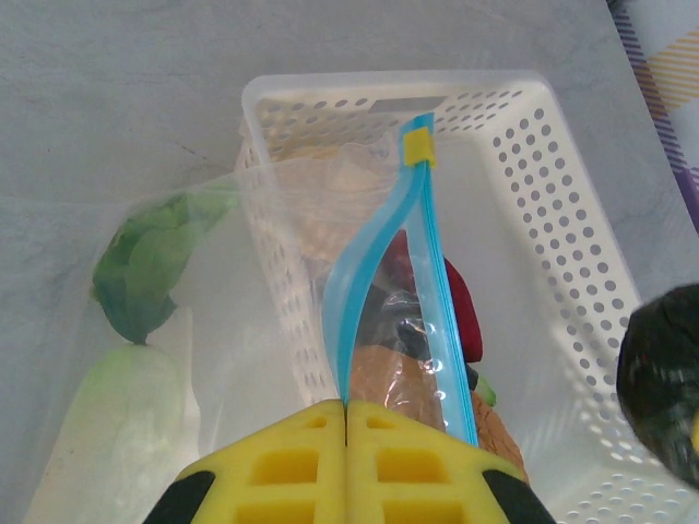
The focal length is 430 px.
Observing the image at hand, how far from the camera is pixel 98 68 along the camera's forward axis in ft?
0.902

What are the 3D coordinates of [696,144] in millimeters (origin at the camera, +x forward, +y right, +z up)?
(586, 487, 164)

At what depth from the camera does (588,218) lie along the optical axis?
0.337m

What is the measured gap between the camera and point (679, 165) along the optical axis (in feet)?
1.977

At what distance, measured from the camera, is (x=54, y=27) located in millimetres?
270

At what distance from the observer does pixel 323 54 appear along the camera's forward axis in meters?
0.355

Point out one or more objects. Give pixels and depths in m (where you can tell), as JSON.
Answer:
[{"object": "zipper", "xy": [431, 284]}, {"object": "radish", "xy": [121, 427], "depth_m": 0.231}, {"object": "bag", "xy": [252, 274], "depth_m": 0.280}]

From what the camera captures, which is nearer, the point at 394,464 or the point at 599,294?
the point at 394,464

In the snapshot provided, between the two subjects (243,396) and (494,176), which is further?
(494,176)

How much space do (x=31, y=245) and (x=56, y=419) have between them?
96mm

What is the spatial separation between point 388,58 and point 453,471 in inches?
15.25

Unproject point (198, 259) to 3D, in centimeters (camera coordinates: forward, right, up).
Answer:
(26.9, -9.1, 0.3)

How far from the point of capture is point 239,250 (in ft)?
0.920

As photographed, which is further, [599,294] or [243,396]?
[599,294]

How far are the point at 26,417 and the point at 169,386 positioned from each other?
68 millimetres

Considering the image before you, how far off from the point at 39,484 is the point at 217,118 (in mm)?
238

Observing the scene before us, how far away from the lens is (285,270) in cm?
24.1

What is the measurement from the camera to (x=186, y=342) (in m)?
0.255
